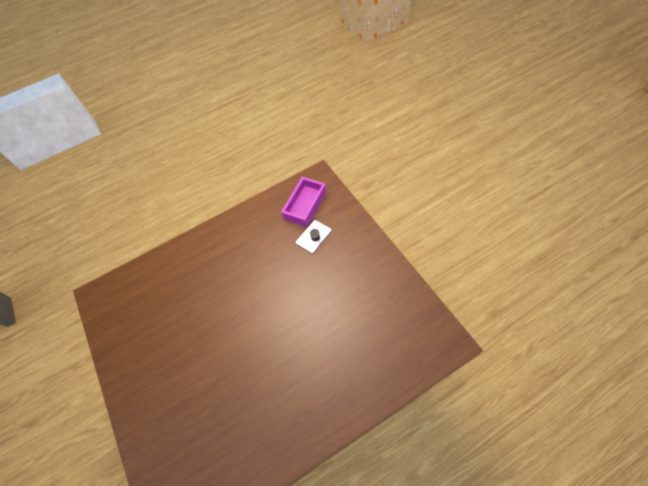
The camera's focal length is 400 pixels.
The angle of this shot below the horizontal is 59°.
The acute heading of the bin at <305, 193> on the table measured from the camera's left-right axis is 65°.
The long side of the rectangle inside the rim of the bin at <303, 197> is 4.9 inches.
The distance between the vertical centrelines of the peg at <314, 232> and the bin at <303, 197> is 4.9 inches.
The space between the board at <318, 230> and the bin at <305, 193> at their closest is 0.3 inches.
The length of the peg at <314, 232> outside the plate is 1.0 inches.
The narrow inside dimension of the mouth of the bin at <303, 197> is 2.5 inches.
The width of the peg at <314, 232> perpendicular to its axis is 1.2 inches.
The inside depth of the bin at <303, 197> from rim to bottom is 1.3 inches.
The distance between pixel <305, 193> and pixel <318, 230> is 6.5 inches.
